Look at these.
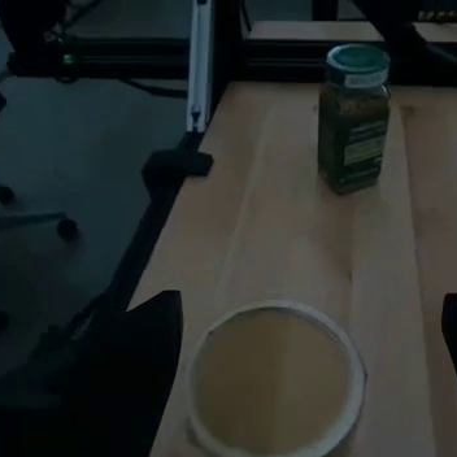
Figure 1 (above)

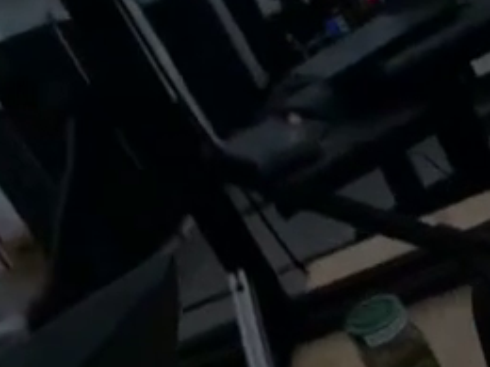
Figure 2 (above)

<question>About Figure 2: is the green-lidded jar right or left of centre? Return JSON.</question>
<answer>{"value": "right"}</answer>
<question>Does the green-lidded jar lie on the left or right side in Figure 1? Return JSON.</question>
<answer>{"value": "right"}</answer>
